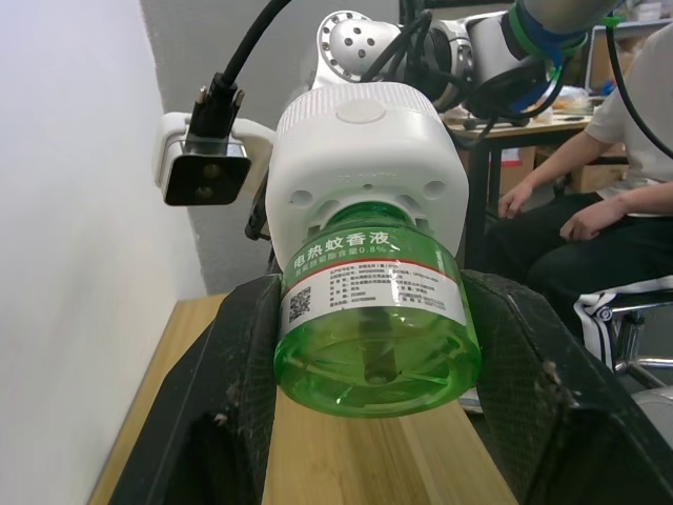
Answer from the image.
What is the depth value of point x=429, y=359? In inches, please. 3.0 inches, roughly.
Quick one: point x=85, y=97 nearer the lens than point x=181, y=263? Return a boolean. True
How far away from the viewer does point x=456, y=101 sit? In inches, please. I'd say 11.9 inches.
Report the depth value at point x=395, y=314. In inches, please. It's 2.7 inches away.
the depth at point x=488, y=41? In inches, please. Maybe 11.0 inches.
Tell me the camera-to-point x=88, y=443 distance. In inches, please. That's 11.9 inches.
